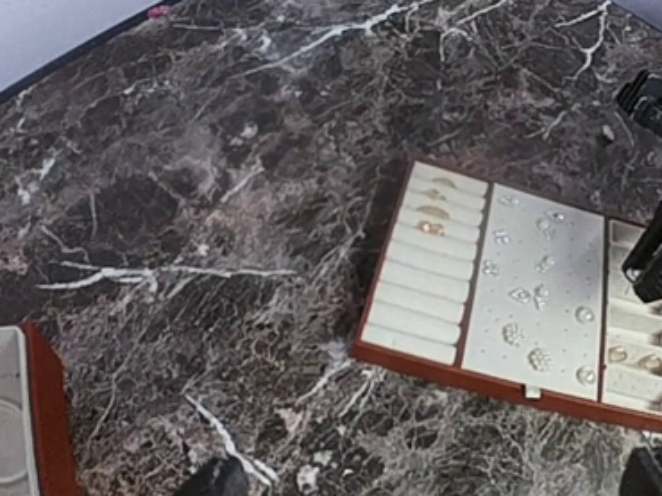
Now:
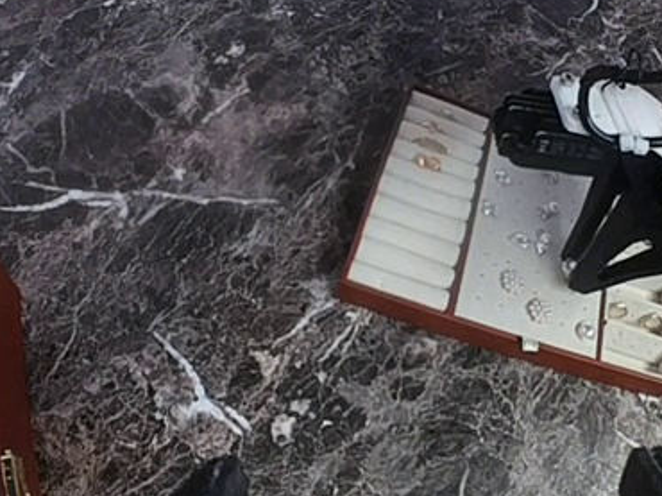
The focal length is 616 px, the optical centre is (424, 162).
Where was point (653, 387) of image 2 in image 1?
[656, 424]
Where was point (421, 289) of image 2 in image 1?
[429, 346]
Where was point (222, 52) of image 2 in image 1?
[237, 134]
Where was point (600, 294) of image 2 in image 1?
[599, 340]
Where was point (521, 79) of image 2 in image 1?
[519, 142]
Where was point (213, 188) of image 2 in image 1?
[235, 262]
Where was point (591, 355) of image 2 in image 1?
[592, 398]
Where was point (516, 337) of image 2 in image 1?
[519, 385]
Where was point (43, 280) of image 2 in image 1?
[82, 351]
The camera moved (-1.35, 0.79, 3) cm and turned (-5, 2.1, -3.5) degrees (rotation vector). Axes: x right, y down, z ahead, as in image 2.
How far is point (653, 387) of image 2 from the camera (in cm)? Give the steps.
Match in image 1: (656, 424)
Lens distortion: too large to triangulate
Estimated depth ≈ 33.6 cm
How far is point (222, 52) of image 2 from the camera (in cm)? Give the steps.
Match in image 1: (237, 134)
Lens distortion: too large to triangulate
Estimated depth ≈ 41.0 cm
